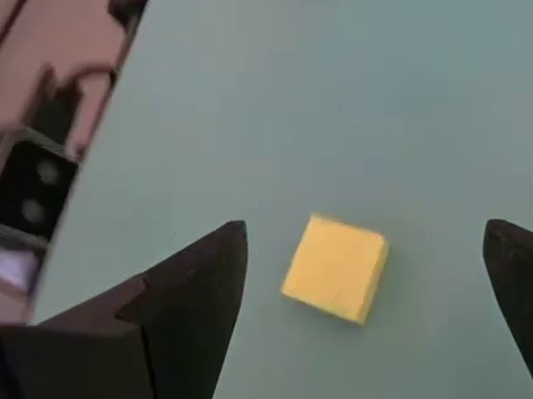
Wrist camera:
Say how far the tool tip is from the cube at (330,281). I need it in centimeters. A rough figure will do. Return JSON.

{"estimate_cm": 5}

